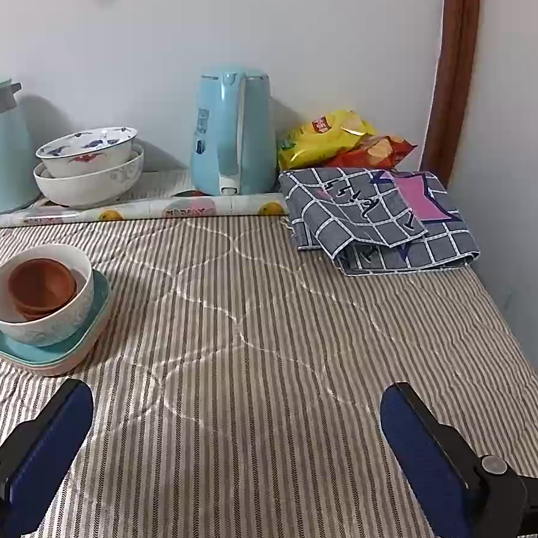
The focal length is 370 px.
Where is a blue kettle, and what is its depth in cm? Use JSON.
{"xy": [235, 151], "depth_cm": 49.4}
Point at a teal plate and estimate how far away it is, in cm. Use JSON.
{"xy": [16, 350], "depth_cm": 34.5}
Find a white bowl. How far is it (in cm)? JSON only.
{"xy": [53, 329], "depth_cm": 31.3}
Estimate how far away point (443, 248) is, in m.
0.467
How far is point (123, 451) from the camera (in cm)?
28.3
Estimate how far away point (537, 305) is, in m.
0.447
